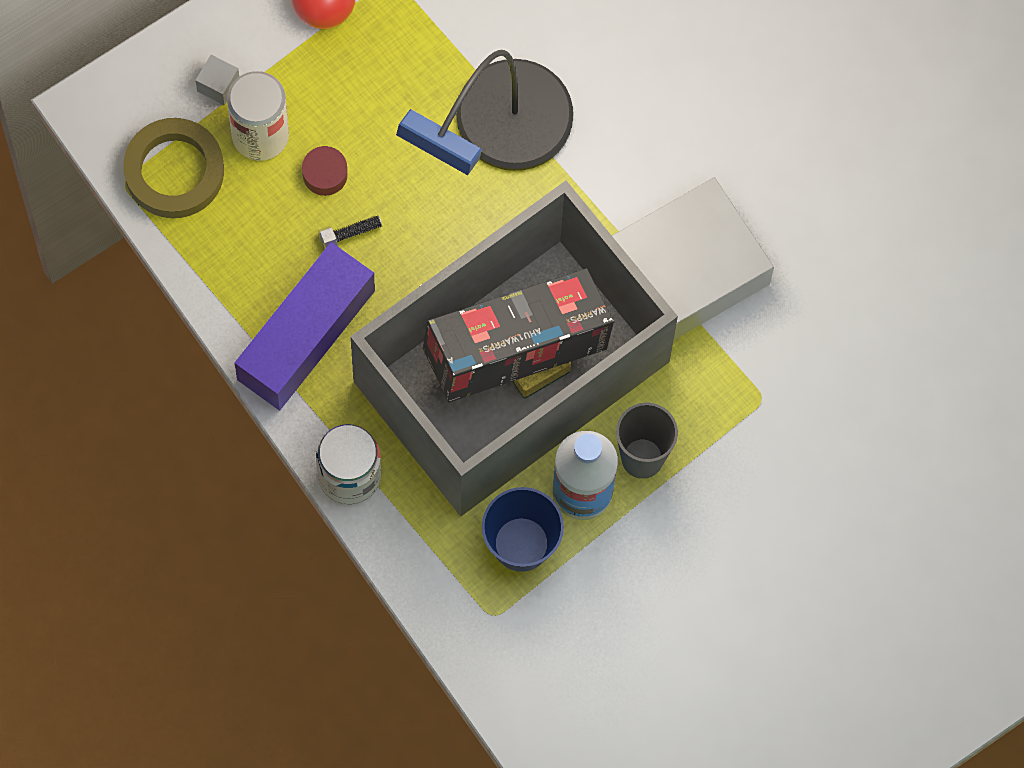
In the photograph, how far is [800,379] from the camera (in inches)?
185.12

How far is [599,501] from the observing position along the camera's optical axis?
180.59 inches

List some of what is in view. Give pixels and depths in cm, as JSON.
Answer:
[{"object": "jar", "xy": [348, 464], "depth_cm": 456.2}]

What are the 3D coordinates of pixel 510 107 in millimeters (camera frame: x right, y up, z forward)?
(-2, 319, 4772)

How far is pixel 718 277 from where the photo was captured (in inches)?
183.76

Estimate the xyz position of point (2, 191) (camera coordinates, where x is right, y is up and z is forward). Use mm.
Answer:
(-697, 263, 5651)

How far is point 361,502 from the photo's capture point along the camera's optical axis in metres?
4.643

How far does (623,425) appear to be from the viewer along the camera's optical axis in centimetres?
459.6

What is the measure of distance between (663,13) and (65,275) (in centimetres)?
114.7

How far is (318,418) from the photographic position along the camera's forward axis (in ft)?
15.349

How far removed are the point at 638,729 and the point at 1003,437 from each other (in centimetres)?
53.8

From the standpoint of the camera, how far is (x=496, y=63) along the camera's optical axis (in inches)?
188.54

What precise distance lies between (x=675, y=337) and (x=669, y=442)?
15.2 centimetres

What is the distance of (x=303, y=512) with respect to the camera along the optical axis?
217.54 inches

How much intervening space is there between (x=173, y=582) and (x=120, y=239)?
0.488 m
